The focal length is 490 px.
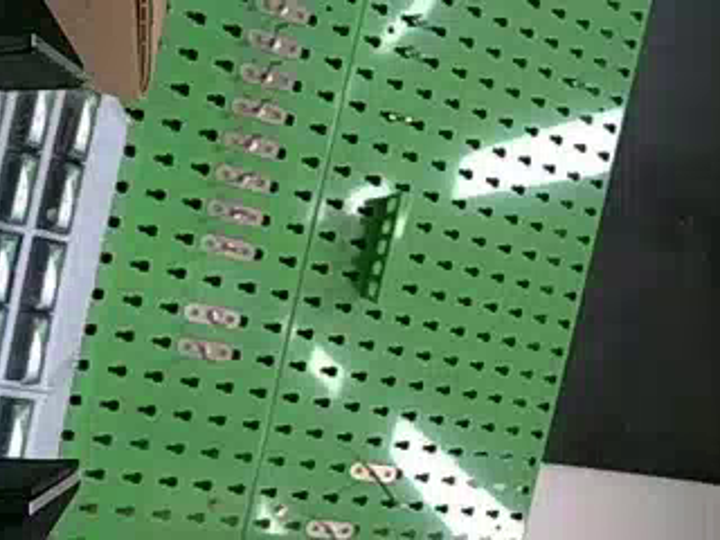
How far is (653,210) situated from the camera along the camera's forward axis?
1389 mm

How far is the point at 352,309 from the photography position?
73.0 centimetres

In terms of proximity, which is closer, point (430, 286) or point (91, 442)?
point (91, 442)

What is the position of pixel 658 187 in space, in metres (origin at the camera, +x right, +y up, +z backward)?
(0.809, 0.224, -1.383)

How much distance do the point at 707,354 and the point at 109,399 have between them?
162.3cm

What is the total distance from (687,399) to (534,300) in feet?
3.32

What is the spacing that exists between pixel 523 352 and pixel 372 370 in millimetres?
266

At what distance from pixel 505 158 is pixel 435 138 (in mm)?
128

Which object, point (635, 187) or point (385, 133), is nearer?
point (385, 133)

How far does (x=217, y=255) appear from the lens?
0.67 meters

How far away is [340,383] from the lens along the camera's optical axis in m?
0.73

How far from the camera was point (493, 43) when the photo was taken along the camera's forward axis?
79.2 centimetres

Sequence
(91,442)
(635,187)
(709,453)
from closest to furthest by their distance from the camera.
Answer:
(91,442), (635,187), (709,453)

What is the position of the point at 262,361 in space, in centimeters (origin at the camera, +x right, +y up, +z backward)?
(-14.4, -13.4, -70.2)

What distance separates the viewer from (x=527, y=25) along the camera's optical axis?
2.657 ft

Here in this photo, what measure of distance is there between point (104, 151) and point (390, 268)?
0.38m

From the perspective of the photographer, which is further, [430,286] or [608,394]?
[608,394]

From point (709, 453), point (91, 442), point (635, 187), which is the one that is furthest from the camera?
point (709, 453)

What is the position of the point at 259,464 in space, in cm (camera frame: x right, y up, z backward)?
(-14.7, -28.4, -69.5)

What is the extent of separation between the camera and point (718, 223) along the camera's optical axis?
4.789 feet

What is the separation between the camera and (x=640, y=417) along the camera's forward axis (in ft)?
4.81

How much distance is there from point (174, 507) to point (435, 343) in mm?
453

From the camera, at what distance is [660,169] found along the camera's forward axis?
4.529 ft
